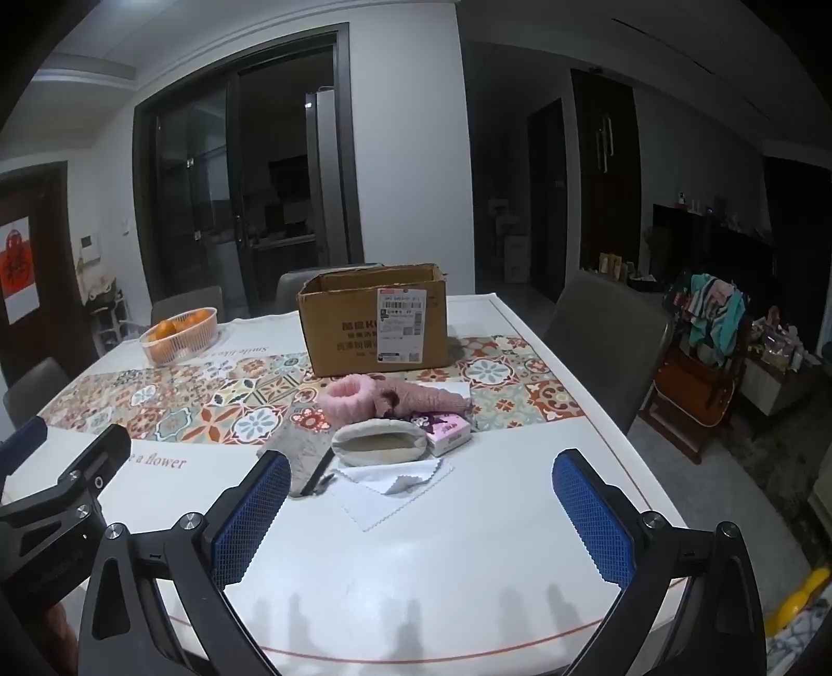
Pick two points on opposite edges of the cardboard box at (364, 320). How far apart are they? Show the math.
Physical span ≈ 22.9 cm
Edges: (302, 325), (446, 314)
Span in pixels = sqrt((446 - 302)^2 + (325 - 314)^2) = 144 px
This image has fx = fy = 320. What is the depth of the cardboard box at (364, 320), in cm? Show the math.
Distance = focal length * physical span / span in pixels = 320 * 22.9 / 144 = 50.9 cm
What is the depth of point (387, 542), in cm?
25.8
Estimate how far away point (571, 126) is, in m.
1.955
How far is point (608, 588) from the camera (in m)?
0.184
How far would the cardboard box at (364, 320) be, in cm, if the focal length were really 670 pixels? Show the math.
Distance = focal length * physical span / span in pixels = 670 * 22.9 / 144 = 106.5 cm
